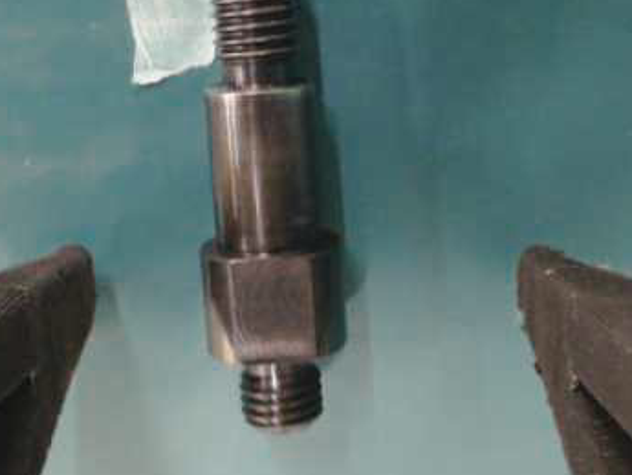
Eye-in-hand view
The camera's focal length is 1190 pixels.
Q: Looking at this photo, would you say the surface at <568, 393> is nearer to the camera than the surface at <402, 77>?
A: yes
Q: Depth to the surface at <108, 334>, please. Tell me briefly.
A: Maybe 17.5 cm.
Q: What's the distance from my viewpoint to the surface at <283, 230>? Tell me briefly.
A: 15.8 cm or so.
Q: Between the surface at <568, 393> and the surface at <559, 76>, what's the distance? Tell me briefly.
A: Looks like 4.8 cm.
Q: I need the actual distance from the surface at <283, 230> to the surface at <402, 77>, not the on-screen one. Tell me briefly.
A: I'd say 2.8 cm.
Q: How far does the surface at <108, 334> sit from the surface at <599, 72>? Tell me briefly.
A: About 8.0 cm.
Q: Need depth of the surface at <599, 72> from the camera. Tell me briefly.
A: 16.6 cm.
